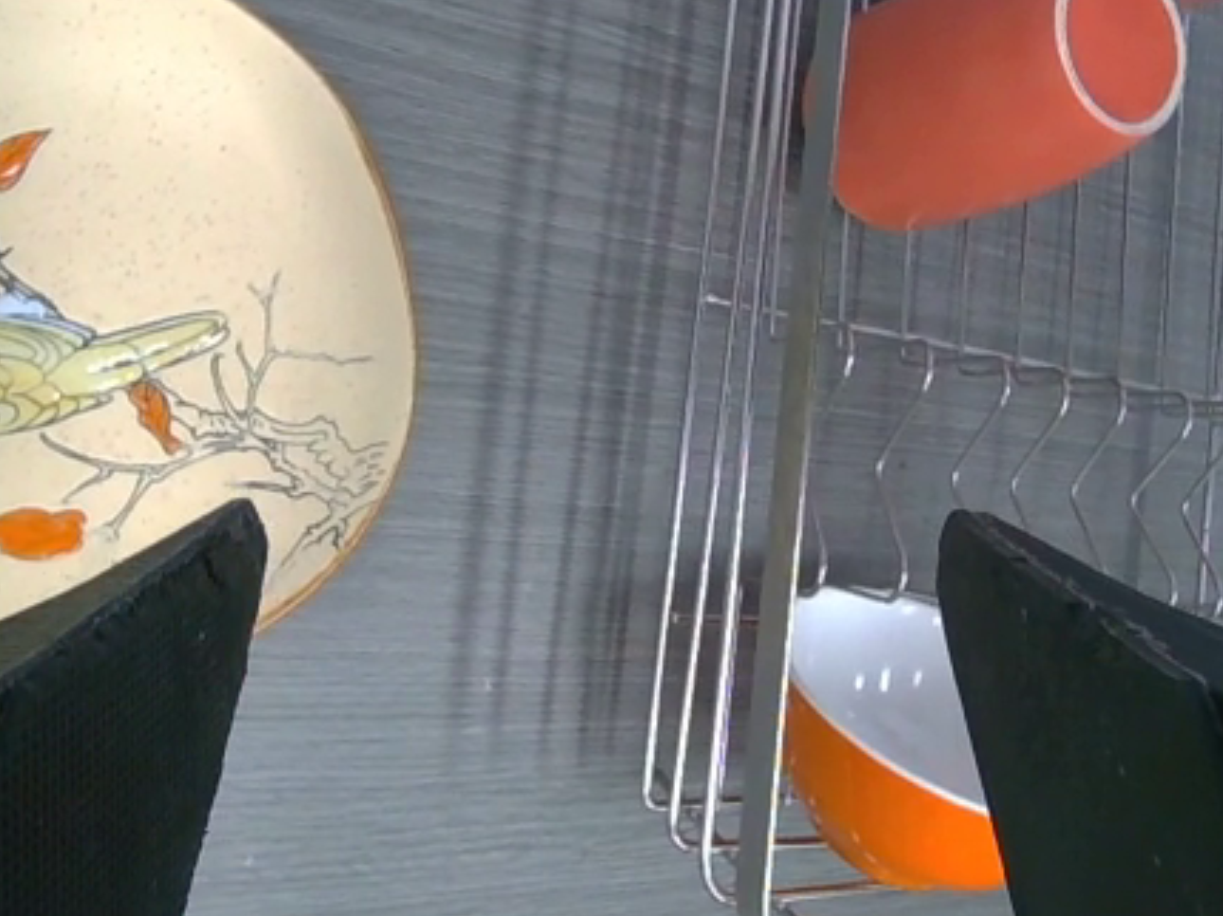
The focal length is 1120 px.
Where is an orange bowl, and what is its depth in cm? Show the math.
Position in the image: (877, 672)
Endpoints: (837, 589), (911, 884)
Size in the image = √((911 - 837)² + (884 - 589)²) = 304 px
Actual size ≈ 9.5 cm
Depth = focal length · actual size / size in the image = 1120 · 9.5 / 304 = 35.0 cm
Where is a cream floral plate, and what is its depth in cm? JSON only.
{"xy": [69, 274], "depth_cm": 30.1}
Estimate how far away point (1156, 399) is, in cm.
52.3
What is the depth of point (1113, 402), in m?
0.509
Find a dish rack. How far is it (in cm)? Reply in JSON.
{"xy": [1085, 362], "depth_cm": 50.0}
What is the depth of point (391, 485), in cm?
32.6
